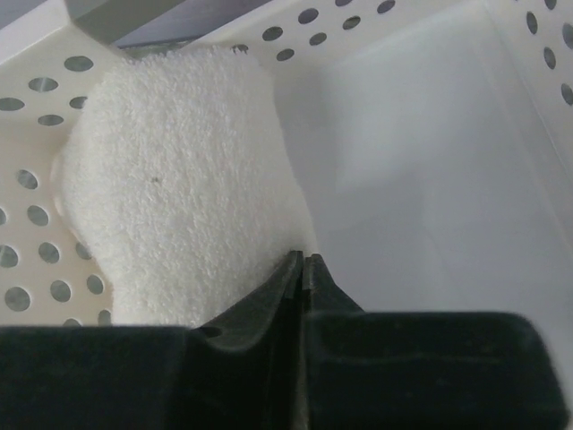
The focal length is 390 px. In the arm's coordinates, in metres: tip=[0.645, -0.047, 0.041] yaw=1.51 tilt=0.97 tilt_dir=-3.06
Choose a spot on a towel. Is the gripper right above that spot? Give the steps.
Towel: pixel (182, 205)
Where the gripper would land: (318, 260)
Error right in the image ≈ -0.042 m
Error up in the image ≈ 0.020 m
Image right, in the arm's axes = (cos(yaw), sin(yaw)) = (cos(1.51), sin(1.51)) = (0.061, 0.998)
Image up, in the arm's axes = (-sin(yaw), cos(yaw)) = (-0.998, 0.061)
Move = error right · image right + error up · image up = -0.042 · (0.061, 0.998) + 0.020 · (-0.998, 0.061) = (-0.023, -0.041) m
New position = tip + move = (0.645, -0.047) + (-0.023, -0.041) = (0.622, -0.088) m
Length of the move = √((-0.023)² + (-0.041)²) = 0.047 m
Lined up (within 0.02 m)? 0.047 ≥ 0.02, so no
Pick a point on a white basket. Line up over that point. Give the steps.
White basket: pixel (442, 107)
Where the gripper would land: (318, 260)
Error right in the image ≈ 0.055 m
Error up in the image ≈ 0.065 m
Image right, in the arm's axes = (cos(yaw), sin(yaw)) = (cos(1.51), sin(1.51)) = (0.061, 0.998)
Image up, in the arm's axes = (-sin(yaw), cos(yaw)) = (-0.998, 0.061)
Move = error right · image right + error up · image up = 0.055 · (0.061, 0.998) + 0.065 · (-0.998, 0.061) = (-0.062, 0.059) m
New position = tip + move = (0.645, -0.047) + (-0.062, 0.059) = (0.583, 0.012) m
Length of the move = √((-0.062)² + 0.059²) = 0.086 m
Lined up already (within 0.02 m)? 0.086 ≥ 0.02, so no
